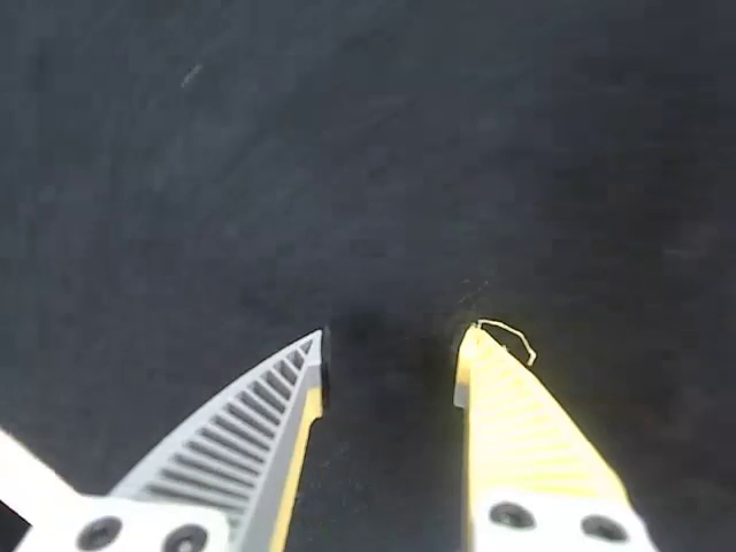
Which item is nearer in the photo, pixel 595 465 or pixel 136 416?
pixel 595 465

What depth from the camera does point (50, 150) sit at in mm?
152

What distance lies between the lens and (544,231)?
0.139 m

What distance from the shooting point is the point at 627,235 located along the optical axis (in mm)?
138

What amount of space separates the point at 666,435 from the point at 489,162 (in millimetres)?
100

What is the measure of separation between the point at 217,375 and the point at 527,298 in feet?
0.334

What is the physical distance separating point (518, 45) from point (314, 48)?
49 mm

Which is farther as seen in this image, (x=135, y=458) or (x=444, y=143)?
(x=135, y=458)

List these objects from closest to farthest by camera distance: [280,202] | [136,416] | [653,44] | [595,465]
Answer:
[595,465] < [653,44] < [280,202] < [136,416]

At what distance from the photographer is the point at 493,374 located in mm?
115

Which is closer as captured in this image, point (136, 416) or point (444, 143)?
point (444, 143)

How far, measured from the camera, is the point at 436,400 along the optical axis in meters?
0.163

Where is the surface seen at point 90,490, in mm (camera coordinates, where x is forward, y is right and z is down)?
(197, -105, 80)

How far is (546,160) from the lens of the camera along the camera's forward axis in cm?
13.3

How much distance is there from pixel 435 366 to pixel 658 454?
7.4 cm

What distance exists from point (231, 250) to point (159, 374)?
0.054 meters

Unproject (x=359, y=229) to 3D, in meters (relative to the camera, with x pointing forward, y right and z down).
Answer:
(0.146, -0.002, -0.014)

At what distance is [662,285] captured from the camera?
0.141 meters

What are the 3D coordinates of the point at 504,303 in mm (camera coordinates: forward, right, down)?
(148, 39, 7)

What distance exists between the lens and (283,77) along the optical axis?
5.24 inches

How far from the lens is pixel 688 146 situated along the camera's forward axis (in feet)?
0.422

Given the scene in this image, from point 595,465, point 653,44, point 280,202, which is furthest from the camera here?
point 280,202
